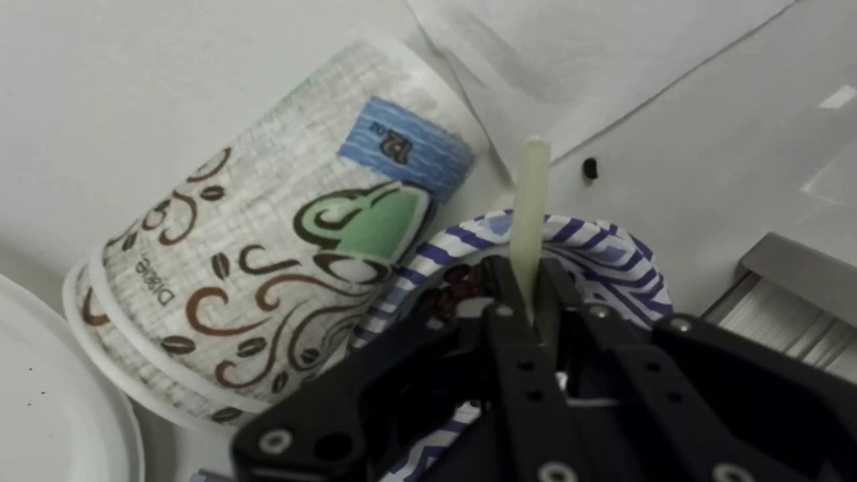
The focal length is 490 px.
The estimate for the length of the patterned paper cup is 115 mm.
The actual distance between the white sheet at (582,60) and the grey holder at (806,275) is close to 151 mm.
In reality, the patterned paper cup is 67 mm wide.
distance from the white plate at (60,415) to the patterned paper cup at (288,248) is roughly 172 mm
